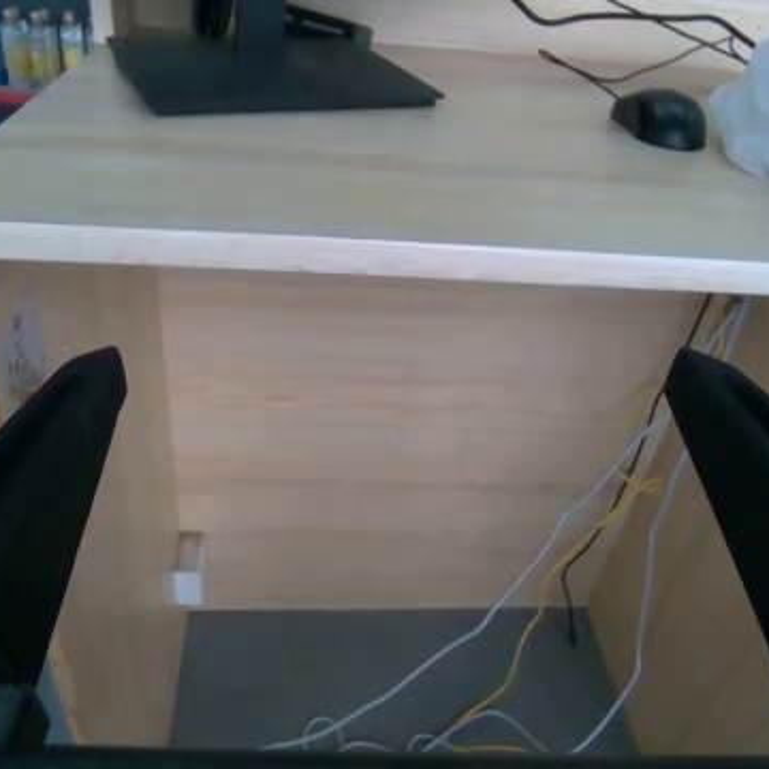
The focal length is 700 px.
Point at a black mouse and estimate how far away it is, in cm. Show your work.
Location: (661, 116)
Edge pixels: (614, 120), (705, 120)
Span in pixels = 705 - 614 = 91 px
Real span ≈ 6.5 cm
Depth = focal length * real span / span in pixels = 700 * 6.5 / 91 = 50.0 cm
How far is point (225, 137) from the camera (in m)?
0.43
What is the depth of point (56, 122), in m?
0.43
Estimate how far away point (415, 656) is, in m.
1.22
